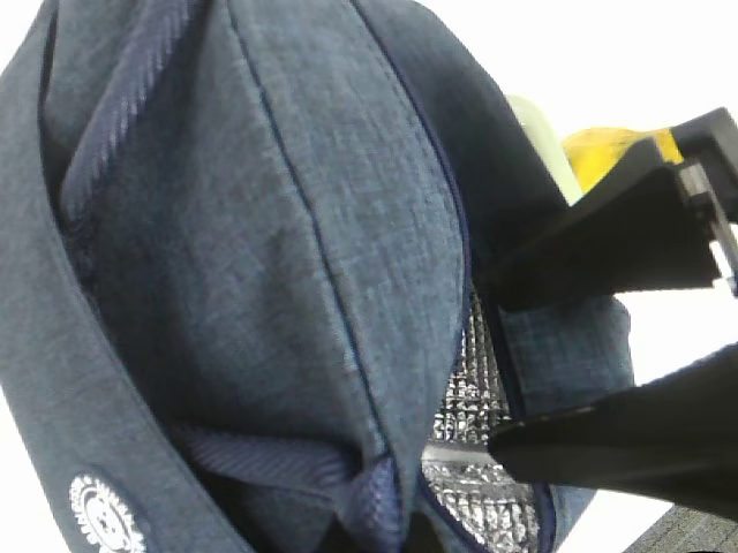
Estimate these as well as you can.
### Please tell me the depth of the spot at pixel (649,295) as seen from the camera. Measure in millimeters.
It's about 419 millimeters away.

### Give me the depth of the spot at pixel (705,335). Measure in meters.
That's 0.428 meters.

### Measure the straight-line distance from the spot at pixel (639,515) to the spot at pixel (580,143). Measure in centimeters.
My estimate is 24.3 centimeters.

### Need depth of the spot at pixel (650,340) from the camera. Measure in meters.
Roughly 0.411 meters.

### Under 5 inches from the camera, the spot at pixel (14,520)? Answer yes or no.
no

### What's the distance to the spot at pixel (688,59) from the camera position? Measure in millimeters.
483 millimeters or so.

